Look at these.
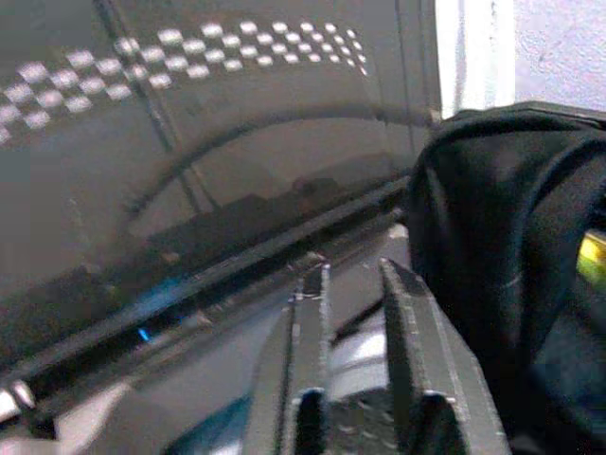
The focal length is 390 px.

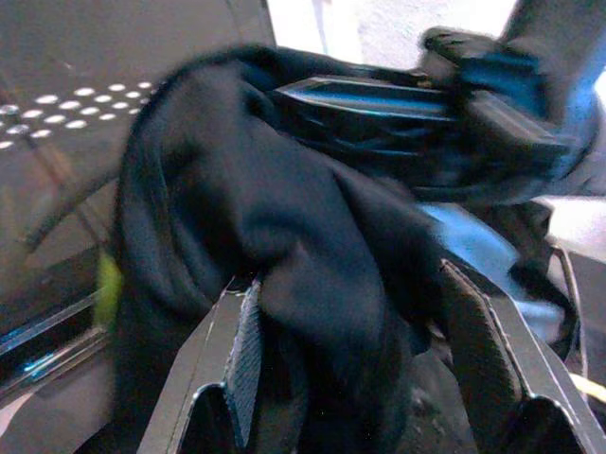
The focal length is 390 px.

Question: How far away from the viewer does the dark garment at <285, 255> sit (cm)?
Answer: Approximately 9.3cm.

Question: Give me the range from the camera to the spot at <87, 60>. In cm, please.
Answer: About 29.4cm.

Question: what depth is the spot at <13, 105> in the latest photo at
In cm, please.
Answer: The depth is 26.5cm.

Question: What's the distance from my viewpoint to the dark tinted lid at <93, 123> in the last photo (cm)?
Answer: It's 30.4cm away.

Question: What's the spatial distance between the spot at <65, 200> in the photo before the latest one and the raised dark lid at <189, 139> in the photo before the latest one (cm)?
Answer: Around 7.8cm.

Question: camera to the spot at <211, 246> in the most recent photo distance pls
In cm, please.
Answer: Roughly 9.7cm.

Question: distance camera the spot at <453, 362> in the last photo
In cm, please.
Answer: It's about 8.9cm away.

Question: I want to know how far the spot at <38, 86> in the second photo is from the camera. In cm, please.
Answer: I'd say 27.4cm.

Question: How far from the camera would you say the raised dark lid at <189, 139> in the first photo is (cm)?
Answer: The raised dark lid at <189, 139> in the first photo sits about 24.3cm away.

